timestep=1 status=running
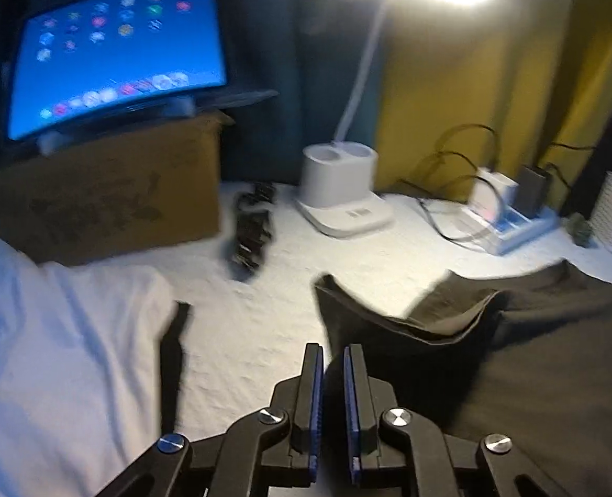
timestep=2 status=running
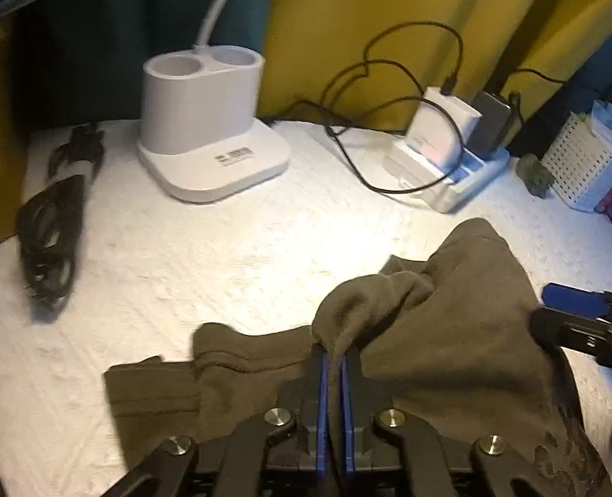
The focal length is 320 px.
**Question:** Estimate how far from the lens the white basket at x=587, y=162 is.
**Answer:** approx. 306 mm

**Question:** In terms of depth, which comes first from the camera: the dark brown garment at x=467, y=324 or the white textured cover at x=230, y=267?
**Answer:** the dark brown garment

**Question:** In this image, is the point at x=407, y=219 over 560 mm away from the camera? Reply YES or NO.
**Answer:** NO

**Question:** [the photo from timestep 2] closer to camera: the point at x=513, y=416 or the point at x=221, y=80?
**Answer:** the point at x=513, y=416

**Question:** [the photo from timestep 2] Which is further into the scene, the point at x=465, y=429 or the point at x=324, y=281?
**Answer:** the point at x=324, y=281

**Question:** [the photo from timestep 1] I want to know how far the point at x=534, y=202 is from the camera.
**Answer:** approx. 354 mm

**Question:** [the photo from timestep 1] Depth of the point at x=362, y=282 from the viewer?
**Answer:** approx. 298 mm

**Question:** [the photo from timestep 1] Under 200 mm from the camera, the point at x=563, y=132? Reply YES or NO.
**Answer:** NO

